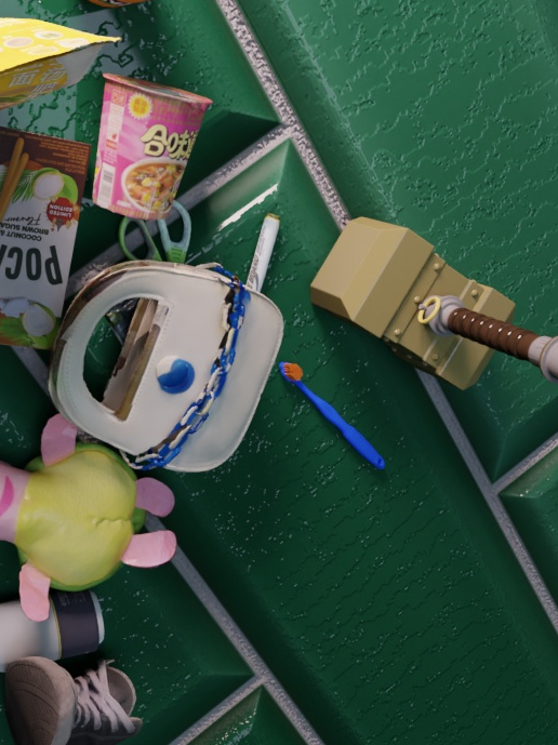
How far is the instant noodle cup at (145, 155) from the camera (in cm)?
86.7
